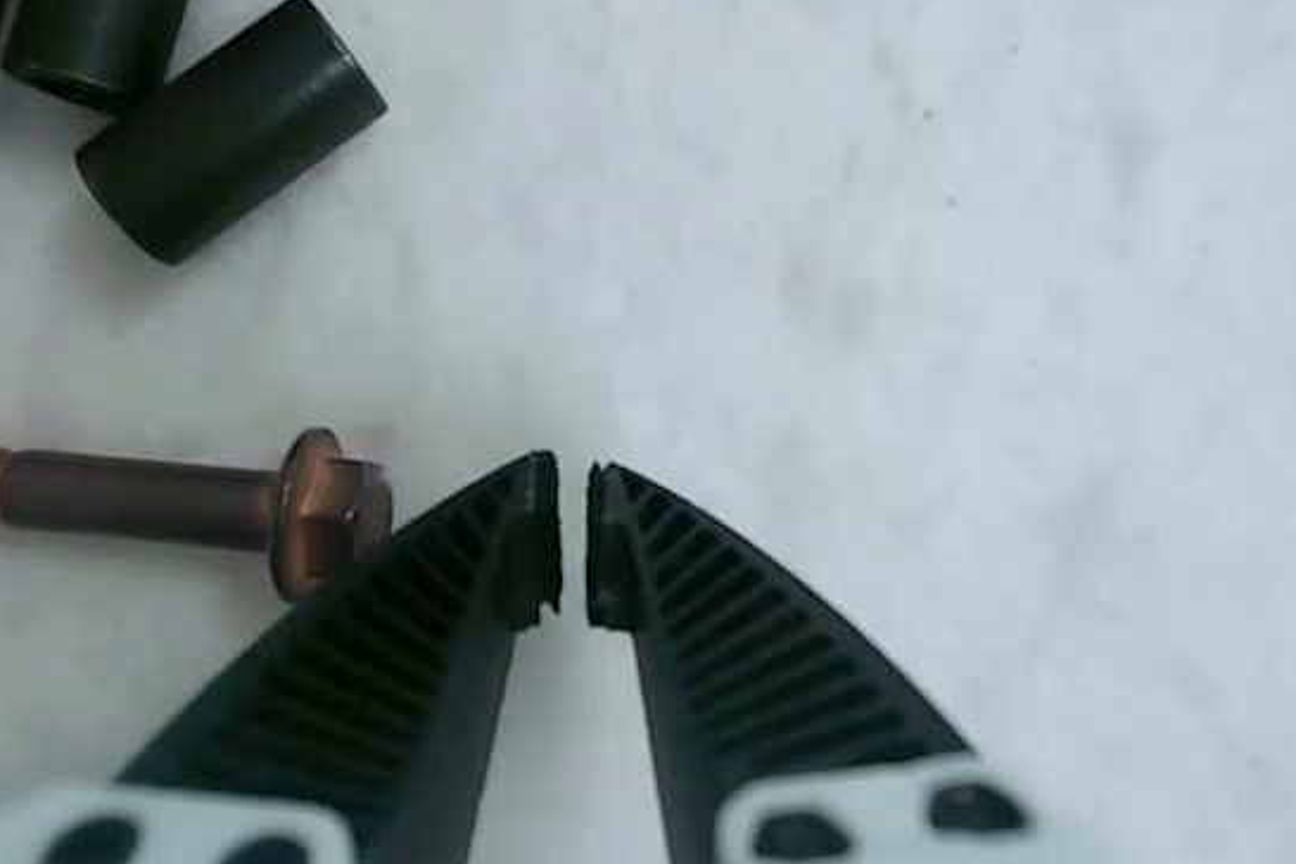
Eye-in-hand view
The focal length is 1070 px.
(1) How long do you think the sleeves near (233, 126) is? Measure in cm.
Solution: 3.5 cm
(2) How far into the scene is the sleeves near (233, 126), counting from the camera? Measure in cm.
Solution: 13.1 cm
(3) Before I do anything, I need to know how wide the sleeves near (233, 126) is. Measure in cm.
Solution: 1.8 cm
